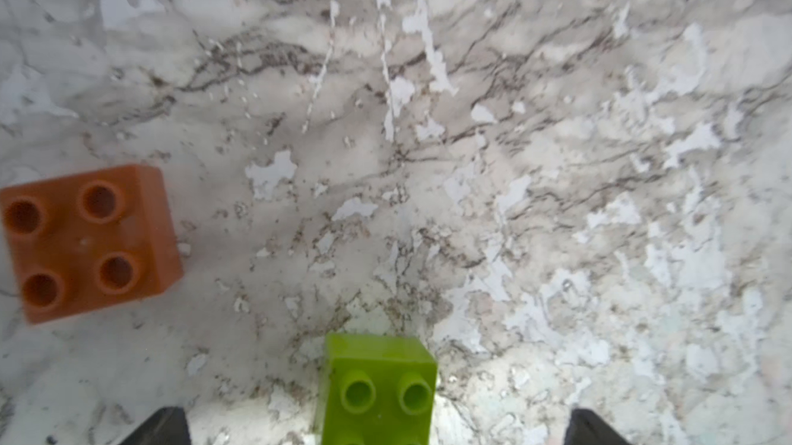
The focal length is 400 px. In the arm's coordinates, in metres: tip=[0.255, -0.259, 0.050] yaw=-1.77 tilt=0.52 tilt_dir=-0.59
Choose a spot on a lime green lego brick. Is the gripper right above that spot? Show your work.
Lime green lego brick: at (376, 416)
Going straight down, the gripper lands at: (359, 401)
Error right in the picture ~ 0.005 m
Error up in the picture ~ -0.004 m
Picture right, in the arm's axes = (cos(yaw), sin(yaw)) = (cos(-1.77), sin(-1.77)) = (-0.198, -0.980)
Picture up, in the arm's axes = (-sin(yaw), cos(yaw)) = (0.980, -0.198)
Move = error right * picture right + error up * picture up = 0.005 * (-0.198, -0.980) + (-0.004) * (0.980, -0.198) = (-0.005, -0.004) m
Goal = tip + move = (0.255, -0.259) + (-0.005, -0.004) = (0.250, -0.263) m
Distance to move = sqrt((-0.005)**2 + (-0.004)**2) = 0.006 m
Lined up (within 0.02 m)? 0.006 < 0.02, so yes
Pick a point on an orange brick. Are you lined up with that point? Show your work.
Orange brick: at (85, 244)
Going straight down, the gripper lands at: (359, 401)
Error right in the picture ~ -0.066 m
Error up in the picture ~ 0.041 m
Picture right, in the arm's axes = (cos(yaw), sin(yaw)) = (cos(-1.77), sin(-1.77)) = (-0.198, -0.980)
Picture up, in the arm's axes = (-sin(yaw), cos(yaw)) = (0.980, -0.198)
Move = error right * picture right + error up * picture up = -0.066 * (-0.198, -0.980) + 0.041 * (0.980, -0.198) = (0.053, 0.057) m
Goal = tip + move = (0.255, -0.259) + (0.053, 0.057) = (0.308, -0.202) m
Distance to move = sqrt(0.053**2 + 0.057**2) = 0.078 m
Lined up (within 0.02 m)? 0.078 >= 0.02, so no
